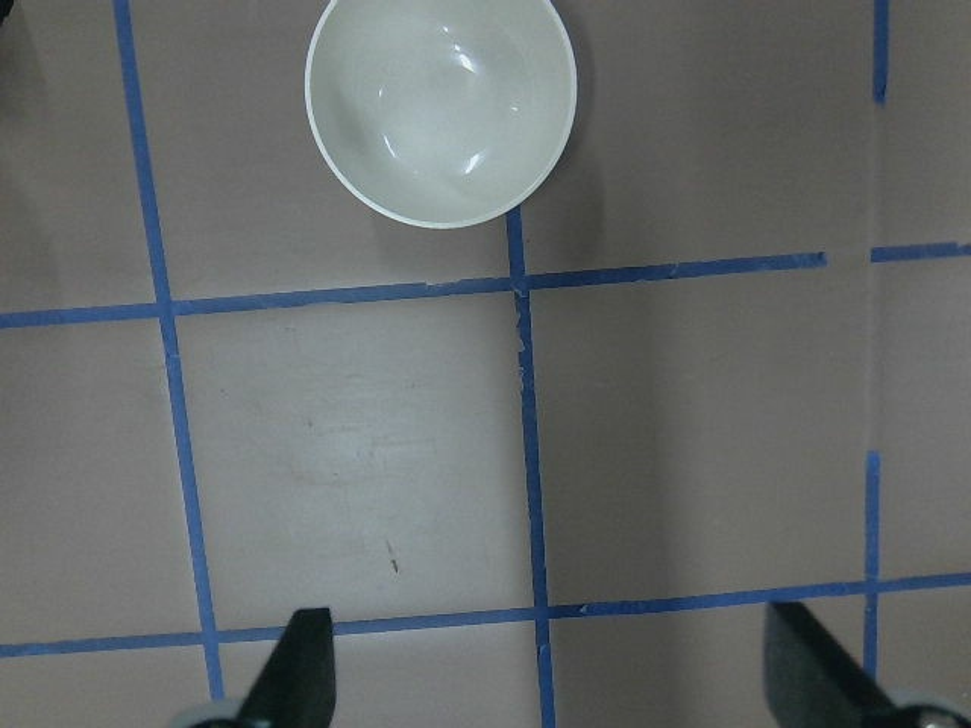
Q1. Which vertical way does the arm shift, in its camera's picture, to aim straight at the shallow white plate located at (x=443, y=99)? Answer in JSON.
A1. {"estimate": "up"}

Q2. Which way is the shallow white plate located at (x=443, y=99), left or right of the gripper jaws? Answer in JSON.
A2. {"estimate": "left"}

